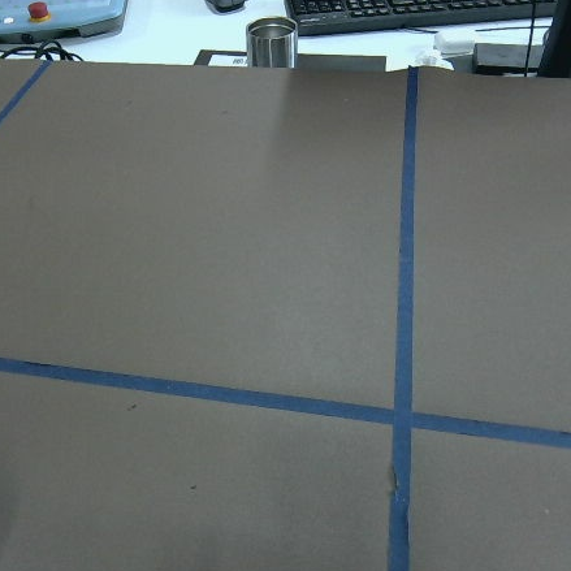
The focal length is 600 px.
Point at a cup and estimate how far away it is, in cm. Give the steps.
Location: (271, 35)
Endpoints: (247, 42), (295, 42)
Size in the image = 295 - 247 = 48 px
Actual size ≈ 5.2 cm
Distance from the camera = focal length * actual size / size in the image = 600 * 5.2 / 48 = 65.0 cm
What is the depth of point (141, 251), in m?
0.458
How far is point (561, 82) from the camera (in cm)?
58.4
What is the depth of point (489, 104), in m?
0.565
